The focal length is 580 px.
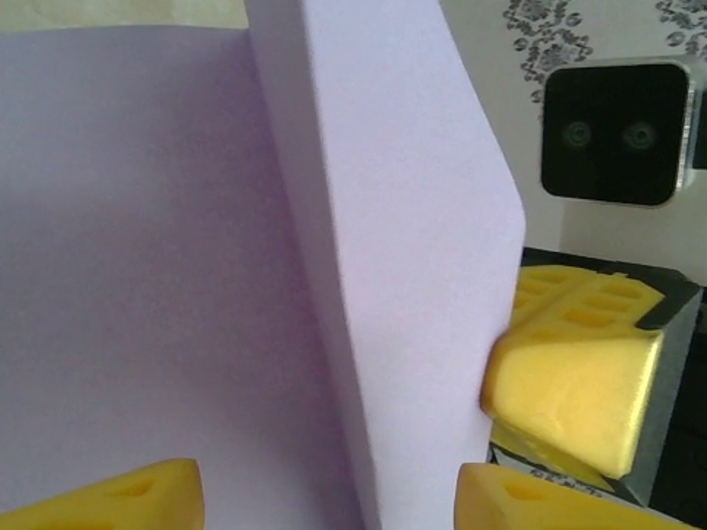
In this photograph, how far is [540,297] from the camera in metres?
0.148

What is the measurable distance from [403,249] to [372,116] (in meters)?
0.022

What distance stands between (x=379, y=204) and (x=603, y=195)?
123 mm

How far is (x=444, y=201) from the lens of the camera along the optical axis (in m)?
0.098

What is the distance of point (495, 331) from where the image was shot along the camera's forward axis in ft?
0.401

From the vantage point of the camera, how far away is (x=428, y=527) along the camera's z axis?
12.3 cm

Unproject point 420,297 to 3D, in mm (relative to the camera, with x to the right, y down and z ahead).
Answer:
(11, 6, 100)

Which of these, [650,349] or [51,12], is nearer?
[650,349]

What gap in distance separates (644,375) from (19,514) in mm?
116

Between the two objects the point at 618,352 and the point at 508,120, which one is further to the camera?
the point at 508,120

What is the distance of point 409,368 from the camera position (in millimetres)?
102

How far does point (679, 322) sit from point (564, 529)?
0.287ft

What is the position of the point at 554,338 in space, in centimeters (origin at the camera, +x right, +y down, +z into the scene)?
(4.2, 1.6, 12.3)

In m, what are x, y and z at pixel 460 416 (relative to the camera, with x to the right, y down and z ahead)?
(0.022, 0.031, 0.119)

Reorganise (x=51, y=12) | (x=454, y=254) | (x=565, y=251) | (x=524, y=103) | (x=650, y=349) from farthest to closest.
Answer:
(x=524, y=103), (x=51, y=12), (x=565, y=251), (x=650, y=349), (x=454, y=254)

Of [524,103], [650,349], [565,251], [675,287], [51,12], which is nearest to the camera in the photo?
[650,349]

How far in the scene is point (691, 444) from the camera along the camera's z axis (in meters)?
0.166

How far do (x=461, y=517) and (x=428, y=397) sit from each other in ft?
0.077

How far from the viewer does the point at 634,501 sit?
0.448 feet

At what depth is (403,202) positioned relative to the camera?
0.093 meters

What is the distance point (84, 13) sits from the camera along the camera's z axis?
300 mm

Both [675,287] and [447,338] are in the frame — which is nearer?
[447,338]
